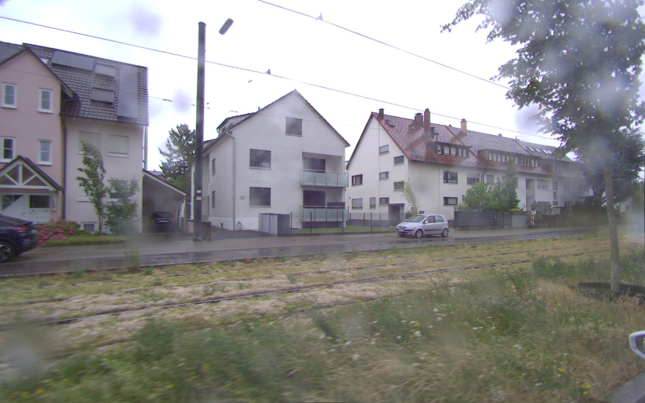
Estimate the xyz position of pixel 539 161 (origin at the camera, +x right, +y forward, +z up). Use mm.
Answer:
(30143, 46508, 5817)

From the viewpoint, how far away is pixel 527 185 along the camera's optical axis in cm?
4409

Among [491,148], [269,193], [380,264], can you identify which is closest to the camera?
[380,264]

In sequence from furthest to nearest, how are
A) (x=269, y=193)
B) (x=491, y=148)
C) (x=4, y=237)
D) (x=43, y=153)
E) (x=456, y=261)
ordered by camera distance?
(x=491, y=148) → (x=269, y=193) → (x=43, y=153) → (x=456, y=261) → (x=4, y=237)

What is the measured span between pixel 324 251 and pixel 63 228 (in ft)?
44.3

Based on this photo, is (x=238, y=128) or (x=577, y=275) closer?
(x=577, y=275)

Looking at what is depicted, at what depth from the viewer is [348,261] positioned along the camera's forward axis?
1035cm

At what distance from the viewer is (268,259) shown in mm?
10517

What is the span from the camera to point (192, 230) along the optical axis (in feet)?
68.2

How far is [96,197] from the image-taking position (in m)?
16.7

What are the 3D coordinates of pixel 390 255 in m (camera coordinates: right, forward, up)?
(2.30, 11.57, -1.75)

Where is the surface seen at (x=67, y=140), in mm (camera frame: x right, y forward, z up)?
(-14847, 19060, 3491)

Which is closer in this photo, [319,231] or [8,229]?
[8,229]

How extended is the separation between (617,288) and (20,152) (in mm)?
24371

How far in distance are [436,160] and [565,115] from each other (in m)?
29.4

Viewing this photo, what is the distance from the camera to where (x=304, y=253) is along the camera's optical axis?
1111 cm

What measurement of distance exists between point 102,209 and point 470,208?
28.5 meters

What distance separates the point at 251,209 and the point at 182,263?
51.7 feet

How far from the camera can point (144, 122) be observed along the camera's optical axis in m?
20.4

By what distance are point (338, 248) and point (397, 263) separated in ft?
8.20

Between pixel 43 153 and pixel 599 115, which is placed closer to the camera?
pixel 599 115

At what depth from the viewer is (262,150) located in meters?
25.7

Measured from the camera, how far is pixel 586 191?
167ft
